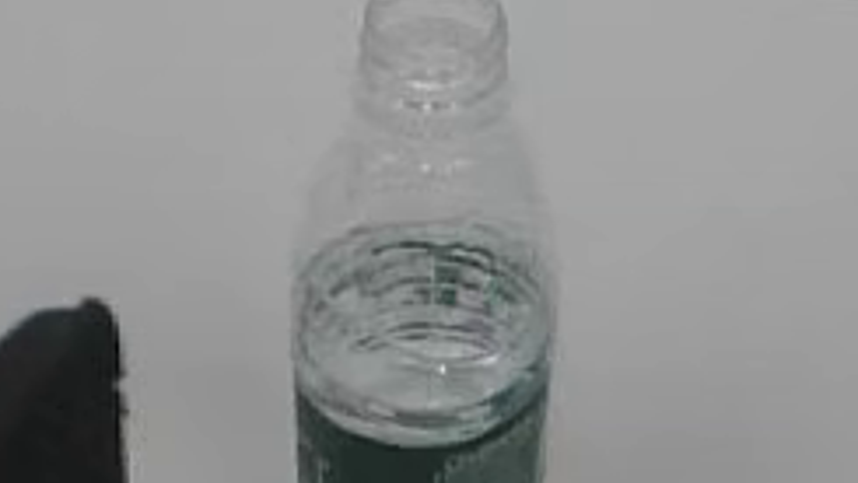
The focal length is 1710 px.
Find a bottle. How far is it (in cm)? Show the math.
Position in the image: (421, 257)
Edges: (295, 313), (555, 313)
Size in the image = 555 - 295 = 260 px
Physical size: about 5.7 cm
Distance = focal length * physical size / size in the image = 1710 * 5.7 / 260 = 37.5 cm
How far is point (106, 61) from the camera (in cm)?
58.1
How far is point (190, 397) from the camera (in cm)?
47.7
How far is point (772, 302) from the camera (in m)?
0.525
